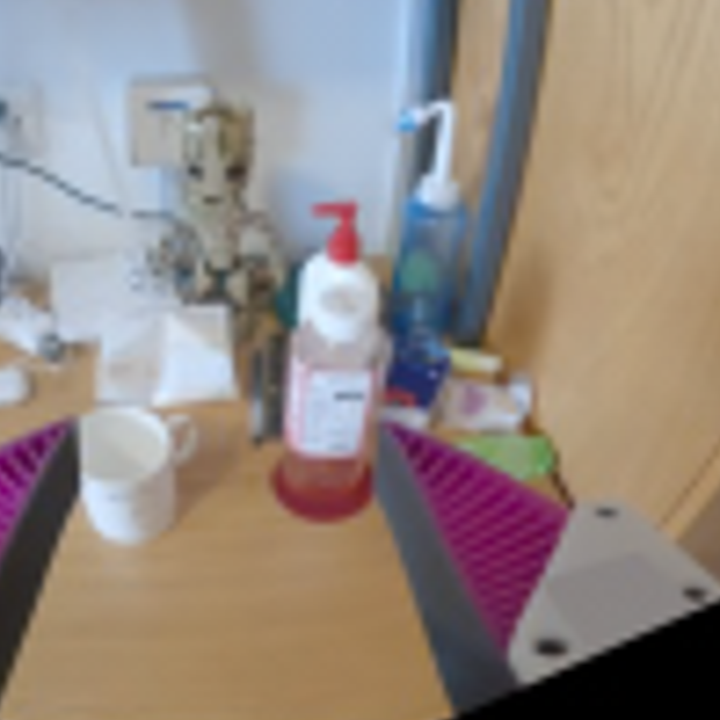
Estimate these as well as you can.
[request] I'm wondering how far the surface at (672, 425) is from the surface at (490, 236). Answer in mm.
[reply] 260 mm
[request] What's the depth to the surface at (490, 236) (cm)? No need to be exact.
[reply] 58 cm
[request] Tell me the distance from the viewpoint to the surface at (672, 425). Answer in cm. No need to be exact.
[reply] 40 cm
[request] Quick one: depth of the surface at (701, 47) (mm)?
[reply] 307 mm
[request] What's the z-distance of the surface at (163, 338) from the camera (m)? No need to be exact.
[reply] 0.56 m
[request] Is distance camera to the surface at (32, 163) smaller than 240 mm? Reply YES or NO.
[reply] NO
